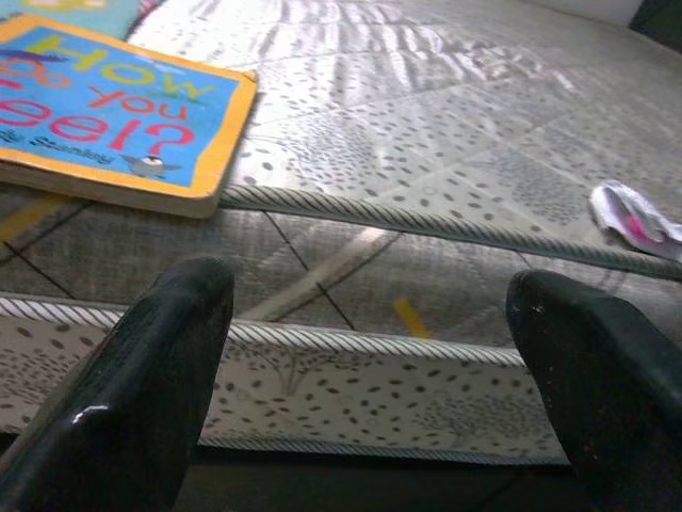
> whats closer to the camera point (474, 92) or point (618, 96)
point (474, 92)
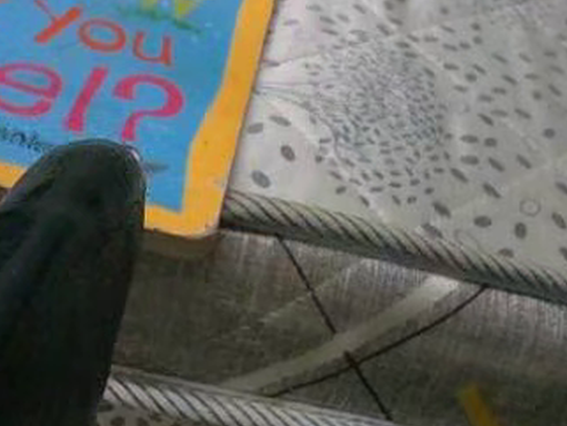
> whats closer to the camera point (338, 144) or point (320, 30)
point (338, 144)
